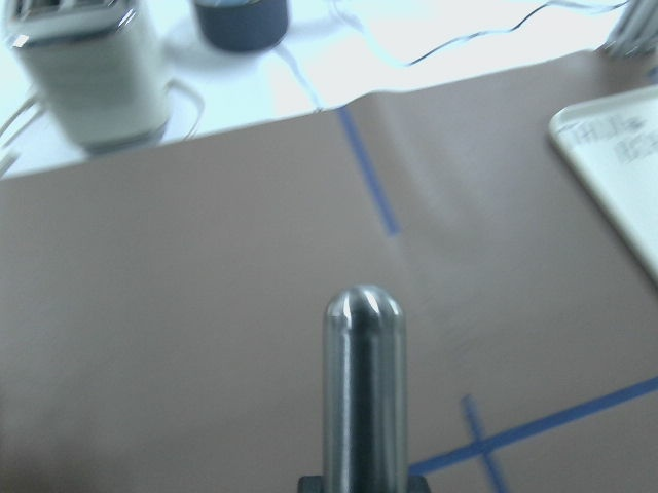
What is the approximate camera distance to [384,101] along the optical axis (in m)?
0.516

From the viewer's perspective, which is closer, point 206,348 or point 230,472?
point 230,472

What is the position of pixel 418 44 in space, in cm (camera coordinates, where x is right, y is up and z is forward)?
(11.7, 26.8, 62.6)

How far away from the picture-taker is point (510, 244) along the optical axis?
432 millimetres

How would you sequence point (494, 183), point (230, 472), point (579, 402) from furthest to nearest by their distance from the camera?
point (494, 183) → point (579, 402) → point (230, 472)

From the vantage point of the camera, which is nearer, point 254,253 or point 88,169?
point 254,253

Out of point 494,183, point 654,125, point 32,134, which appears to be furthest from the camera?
point 32,134

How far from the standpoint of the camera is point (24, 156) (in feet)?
1.807

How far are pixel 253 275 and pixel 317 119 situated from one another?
0.633 ft

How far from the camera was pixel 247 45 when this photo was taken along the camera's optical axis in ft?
2.074

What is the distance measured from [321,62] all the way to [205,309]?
37.4cm

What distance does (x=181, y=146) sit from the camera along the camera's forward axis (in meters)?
0.492

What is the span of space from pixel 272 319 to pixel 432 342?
0.132 metres

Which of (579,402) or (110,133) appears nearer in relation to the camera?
(579,402)

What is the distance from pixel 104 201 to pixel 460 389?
0.364 metres

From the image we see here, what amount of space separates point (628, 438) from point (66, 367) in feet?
1.429

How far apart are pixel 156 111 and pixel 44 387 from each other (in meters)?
0.322

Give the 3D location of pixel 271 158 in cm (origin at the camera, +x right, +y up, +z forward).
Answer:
(-5.8, 9.2, 48.2)

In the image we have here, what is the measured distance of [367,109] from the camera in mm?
511

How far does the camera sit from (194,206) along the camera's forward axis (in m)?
0.455

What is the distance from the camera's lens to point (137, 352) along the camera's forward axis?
387 mm

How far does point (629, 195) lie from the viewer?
0.459 m

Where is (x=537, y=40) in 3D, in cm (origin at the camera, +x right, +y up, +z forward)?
(26.8, 27.0, 61.6)
